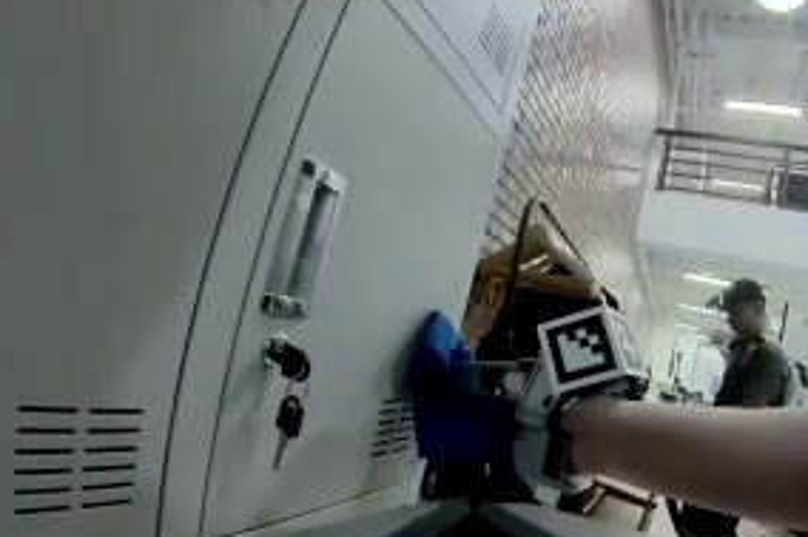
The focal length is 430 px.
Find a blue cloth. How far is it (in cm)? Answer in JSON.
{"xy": [459, 421], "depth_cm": 42.9}
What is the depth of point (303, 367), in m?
0.27
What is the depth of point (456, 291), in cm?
48.4
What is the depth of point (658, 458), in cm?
33.4
